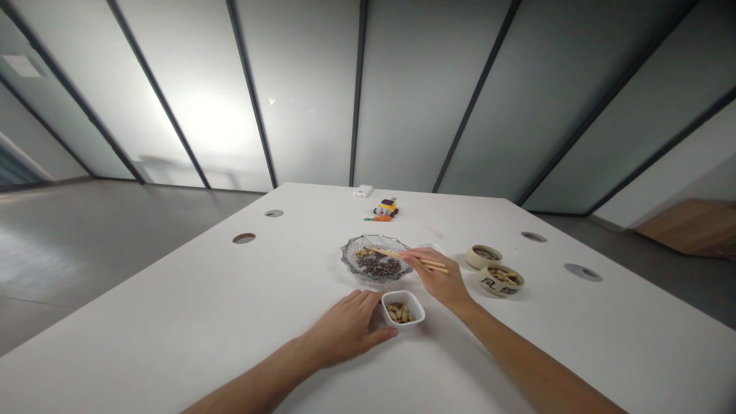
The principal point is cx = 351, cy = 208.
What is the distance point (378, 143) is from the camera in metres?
1.87

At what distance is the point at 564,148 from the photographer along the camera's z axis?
1.77m

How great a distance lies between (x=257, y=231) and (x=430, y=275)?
1.734 ft

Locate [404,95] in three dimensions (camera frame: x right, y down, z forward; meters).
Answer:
(0.455, -1.294, 1.542)

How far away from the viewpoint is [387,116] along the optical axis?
5.489 ft

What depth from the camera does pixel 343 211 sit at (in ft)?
2.40

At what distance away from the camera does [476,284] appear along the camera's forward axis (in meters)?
0.42

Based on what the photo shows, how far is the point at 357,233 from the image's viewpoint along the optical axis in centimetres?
60.7

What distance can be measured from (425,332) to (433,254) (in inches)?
6.94

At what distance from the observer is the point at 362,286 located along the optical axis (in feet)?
1.31

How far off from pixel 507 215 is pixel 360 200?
2.139 ft

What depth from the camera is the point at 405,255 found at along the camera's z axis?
339 mm

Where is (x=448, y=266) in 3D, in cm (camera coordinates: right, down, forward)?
(16.2, 13.0, 30.0)

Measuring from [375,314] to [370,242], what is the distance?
22.1cm

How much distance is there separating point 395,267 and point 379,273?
0.05 metres

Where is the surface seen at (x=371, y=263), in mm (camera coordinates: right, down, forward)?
(49, 186, 458)

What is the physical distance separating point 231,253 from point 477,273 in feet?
2.07

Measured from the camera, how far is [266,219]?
65.5 cm
